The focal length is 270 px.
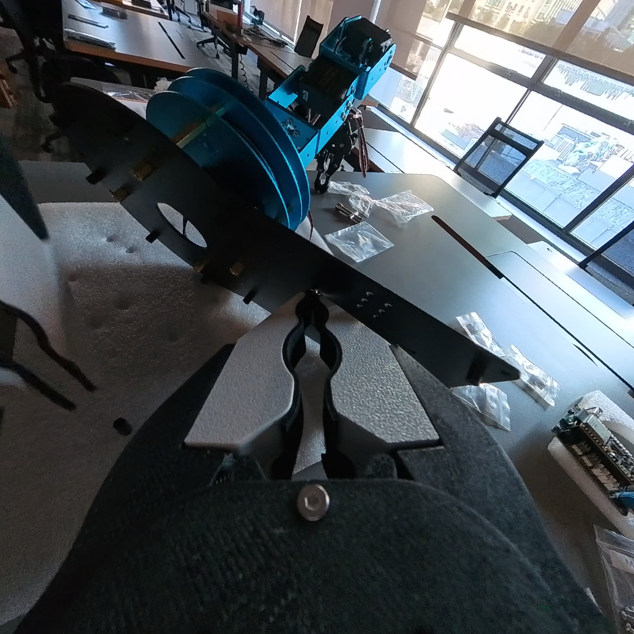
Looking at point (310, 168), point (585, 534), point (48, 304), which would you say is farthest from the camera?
point (310, 168)

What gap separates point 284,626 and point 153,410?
6.80 inches

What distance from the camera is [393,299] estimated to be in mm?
117

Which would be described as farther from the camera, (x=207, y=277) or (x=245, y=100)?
(x=207, y=277)

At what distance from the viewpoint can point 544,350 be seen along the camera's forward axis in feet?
1.066

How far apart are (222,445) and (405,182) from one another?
0.612 meters

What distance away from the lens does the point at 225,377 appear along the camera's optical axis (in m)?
0.083

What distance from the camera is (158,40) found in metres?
1.795

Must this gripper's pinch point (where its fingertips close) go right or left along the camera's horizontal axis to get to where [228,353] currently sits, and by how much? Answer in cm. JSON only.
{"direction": "left", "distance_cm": 2.9}

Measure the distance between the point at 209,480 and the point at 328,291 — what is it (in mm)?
101

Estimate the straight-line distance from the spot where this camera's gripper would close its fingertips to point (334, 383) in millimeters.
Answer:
80

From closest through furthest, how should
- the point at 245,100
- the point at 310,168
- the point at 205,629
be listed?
the point at 205,629 → the point at 245,100 → the point at 310,168

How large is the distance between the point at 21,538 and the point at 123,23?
2.966 metres

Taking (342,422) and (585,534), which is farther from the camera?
(585,534)

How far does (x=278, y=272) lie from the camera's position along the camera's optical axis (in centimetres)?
15.6

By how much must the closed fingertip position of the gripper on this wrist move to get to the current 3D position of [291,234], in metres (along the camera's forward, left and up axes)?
(-0.035, 0.010, 0.023)

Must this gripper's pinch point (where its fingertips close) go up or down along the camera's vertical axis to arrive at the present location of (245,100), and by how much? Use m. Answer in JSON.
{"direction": "up", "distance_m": 0.114}

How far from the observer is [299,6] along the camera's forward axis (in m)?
4.768

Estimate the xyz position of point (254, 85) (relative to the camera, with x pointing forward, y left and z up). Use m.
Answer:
(3.991, 0.934, 3.471)

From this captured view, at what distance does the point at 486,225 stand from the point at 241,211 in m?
0.555

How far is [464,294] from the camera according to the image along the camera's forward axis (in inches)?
14.05

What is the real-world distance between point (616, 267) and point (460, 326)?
2.135 metres

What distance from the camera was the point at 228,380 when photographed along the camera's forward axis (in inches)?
3.20

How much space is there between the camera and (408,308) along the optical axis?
116mm

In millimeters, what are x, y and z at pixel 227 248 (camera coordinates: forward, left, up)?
(165, 56, 43)

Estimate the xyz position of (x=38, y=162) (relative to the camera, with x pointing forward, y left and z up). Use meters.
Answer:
(0.299, 0.314, 0.174)

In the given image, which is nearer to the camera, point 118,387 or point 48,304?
point 48,304
